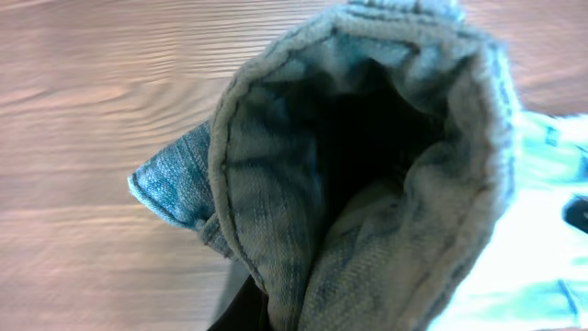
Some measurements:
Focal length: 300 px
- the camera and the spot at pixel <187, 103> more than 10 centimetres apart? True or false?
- True.
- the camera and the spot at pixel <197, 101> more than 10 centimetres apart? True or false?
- True.
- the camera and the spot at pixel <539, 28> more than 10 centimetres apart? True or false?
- True.
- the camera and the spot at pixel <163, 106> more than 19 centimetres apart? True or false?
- True.
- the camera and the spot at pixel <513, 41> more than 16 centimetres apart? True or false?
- True.
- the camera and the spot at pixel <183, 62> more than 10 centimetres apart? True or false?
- True.
